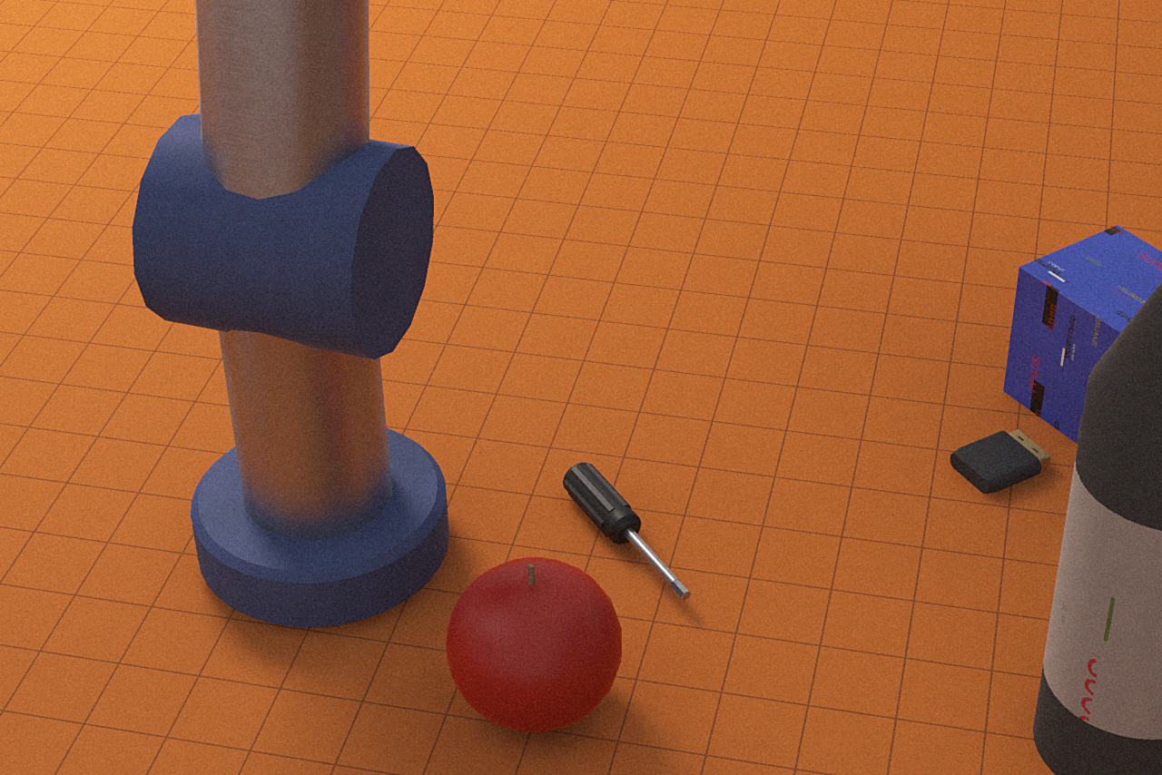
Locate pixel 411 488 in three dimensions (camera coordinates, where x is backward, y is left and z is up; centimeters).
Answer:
(-100.2, 8.1, -4.8)

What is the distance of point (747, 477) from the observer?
1.059 metres

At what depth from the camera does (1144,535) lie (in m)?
0.798

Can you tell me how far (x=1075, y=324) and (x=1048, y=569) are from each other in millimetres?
128

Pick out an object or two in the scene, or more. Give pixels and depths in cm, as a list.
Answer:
- screwdriver (614, 516): 101.0 cm

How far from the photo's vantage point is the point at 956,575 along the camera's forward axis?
39.28 inches

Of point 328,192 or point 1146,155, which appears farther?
point 1146,155

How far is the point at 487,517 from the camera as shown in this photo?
1038 millimetres

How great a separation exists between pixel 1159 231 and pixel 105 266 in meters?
0.617

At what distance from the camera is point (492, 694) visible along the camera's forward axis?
2.905 feet

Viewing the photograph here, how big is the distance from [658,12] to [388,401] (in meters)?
0.475

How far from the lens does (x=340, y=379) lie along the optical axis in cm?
92.6

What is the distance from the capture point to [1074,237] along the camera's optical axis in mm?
1232

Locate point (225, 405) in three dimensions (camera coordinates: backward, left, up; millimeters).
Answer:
(-1115, 188, -9)

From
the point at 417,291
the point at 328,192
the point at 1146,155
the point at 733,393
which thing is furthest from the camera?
the point at 1146,155

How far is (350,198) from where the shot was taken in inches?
33.97

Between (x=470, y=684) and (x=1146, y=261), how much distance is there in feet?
1.380

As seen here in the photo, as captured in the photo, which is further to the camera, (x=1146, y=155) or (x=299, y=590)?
(x=1146, y=155)
